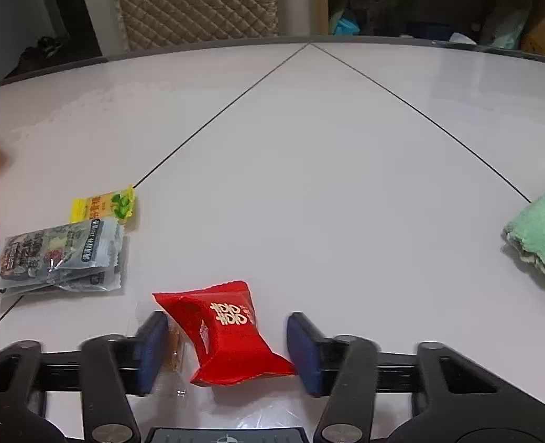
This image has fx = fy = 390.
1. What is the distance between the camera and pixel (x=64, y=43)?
Estimated at 249.6 centimeters.
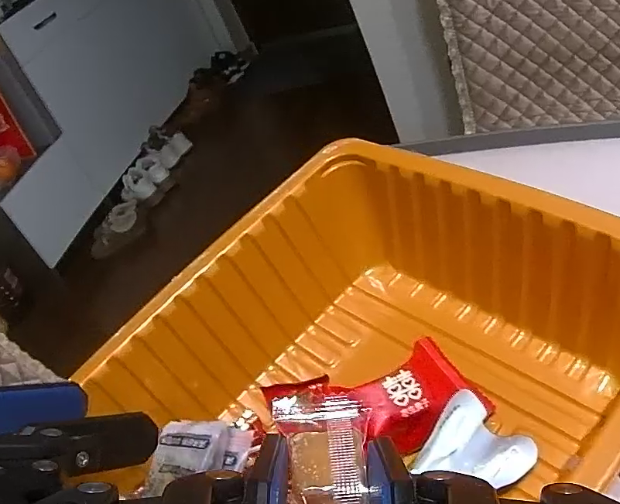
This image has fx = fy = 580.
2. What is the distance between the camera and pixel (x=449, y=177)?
Estimated at 26.0 centimeters.
